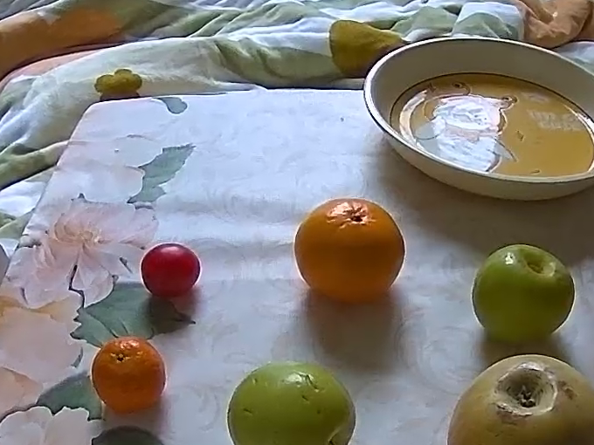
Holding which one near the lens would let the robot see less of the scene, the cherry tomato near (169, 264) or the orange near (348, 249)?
The orange
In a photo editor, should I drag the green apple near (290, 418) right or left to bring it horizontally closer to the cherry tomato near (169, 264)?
Left
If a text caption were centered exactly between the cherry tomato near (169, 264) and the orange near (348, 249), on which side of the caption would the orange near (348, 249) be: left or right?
Right
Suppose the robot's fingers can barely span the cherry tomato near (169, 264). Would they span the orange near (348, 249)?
No
